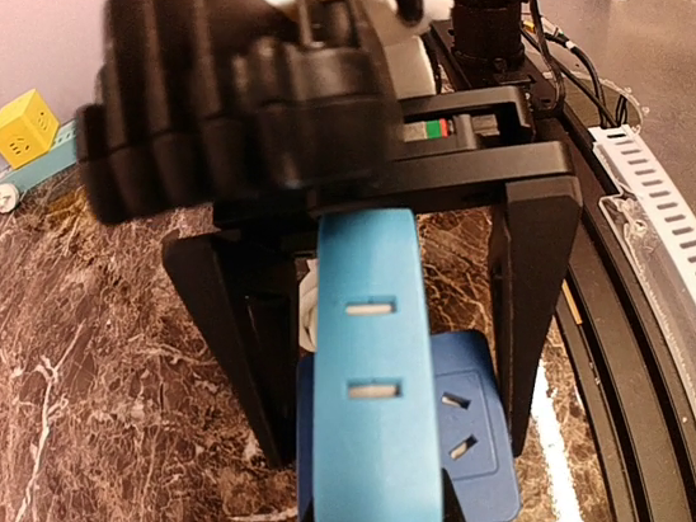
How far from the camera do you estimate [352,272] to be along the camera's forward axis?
66mm

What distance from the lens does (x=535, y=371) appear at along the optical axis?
10.7 cm

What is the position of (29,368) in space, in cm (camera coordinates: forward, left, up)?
(26.6, 24.5, -8.2)

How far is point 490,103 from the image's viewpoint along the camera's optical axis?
0.105m

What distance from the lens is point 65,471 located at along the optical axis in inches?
8.35

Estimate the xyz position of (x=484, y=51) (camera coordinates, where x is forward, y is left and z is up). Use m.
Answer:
(0.337, -0.118, 0.182)

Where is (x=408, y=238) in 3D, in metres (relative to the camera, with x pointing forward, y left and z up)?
(0.067, -0.009, 0.004)

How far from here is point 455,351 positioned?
11.9 centimetres

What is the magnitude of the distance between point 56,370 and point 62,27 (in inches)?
20.09

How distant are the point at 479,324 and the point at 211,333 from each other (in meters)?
0.151

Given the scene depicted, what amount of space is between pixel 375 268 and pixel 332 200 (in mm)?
44

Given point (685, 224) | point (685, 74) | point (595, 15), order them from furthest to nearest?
point (595, 15) → point (685, 74) → point (685, 224)

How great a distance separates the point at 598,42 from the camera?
366 millimetres

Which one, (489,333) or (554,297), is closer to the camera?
(554,297)

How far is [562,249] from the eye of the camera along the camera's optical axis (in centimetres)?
9.8

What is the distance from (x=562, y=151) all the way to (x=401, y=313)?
6.6 centimetres

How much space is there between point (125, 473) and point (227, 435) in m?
0.071

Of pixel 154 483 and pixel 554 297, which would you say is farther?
pixel 154 483

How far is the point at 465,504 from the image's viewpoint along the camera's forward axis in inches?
3.04

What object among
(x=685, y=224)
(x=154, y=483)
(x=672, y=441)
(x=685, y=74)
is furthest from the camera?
(x=685, y=74)

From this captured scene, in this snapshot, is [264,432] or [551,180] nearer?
[551,180]

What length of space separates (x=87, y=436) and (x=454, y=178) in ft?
0.859

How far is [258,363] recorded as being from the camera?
12.5 cm
